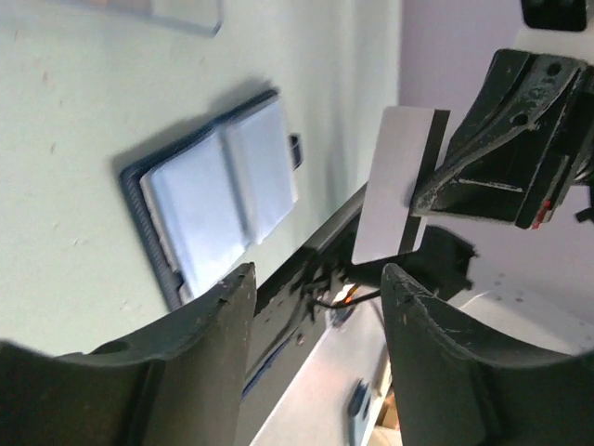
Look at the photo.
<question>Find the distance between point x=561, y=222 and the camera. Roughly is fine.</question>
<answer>Maybe 65 cm.</answer>
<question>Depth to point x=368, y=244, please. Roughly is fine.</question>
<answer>The camera is 22 cm from point x=368, y=244.</answer>
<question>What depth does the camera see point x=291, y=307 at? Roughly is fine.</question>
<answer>About 41 cm from the camera.</answer>
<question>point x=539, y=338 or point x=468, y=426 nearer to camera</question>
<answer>Point x=468, y=426 is in front.</answer>
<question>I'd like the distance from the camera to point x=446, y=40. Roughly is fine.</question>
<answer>62 cm or so.</answer>
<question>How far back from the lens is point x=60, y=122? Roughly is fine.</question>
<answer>The depth is 18 cm.</answer>
